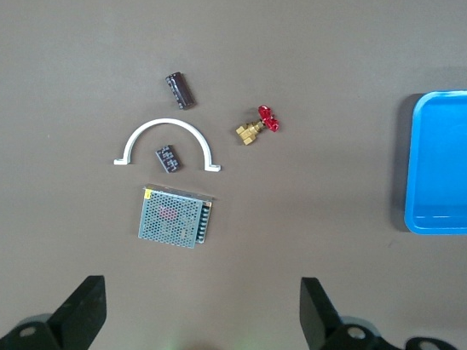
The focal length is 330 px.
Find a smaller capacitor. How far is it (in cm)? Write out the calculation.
Location: (175, 82)
Endpoints: (172, 74), (188, 107)
Span in the image = √((188 − 172)² + (107 − 74)²) = 37 px
Real span ≈ 6.4 cm
Depth = focal length × real span ÷ span in the image = 330 × 6.4 ÷ 37 = 57.1 cm
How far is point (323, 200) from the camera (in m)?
0.642
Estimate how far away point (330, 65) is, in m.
0.594
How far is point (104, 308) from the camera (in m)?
0.153
